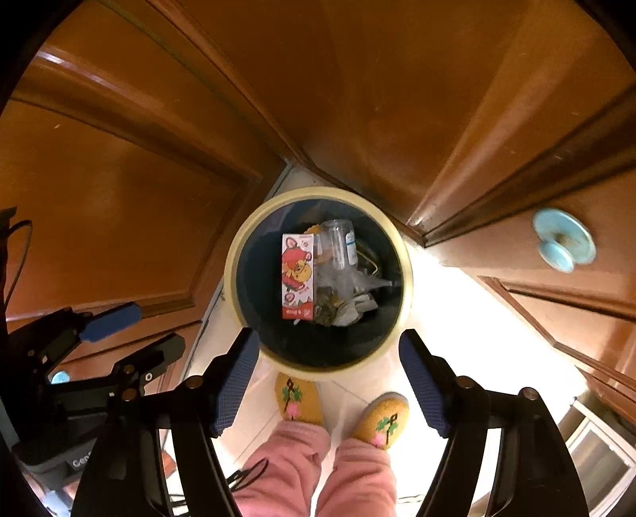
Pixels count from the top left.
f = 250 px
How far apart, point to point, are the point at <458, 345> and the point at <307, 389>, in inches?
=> 14.0 in
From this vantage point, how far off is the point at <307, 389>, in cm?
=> 53.8 cm
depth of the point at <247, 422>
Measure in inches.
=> 23.7 in
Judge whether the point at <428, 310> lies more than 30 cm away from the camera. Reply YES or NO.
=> YES
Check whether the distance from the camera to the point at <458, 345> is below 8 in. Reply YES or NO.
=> NO
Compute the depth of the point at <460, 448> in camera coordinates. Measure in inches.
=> 1.7 in
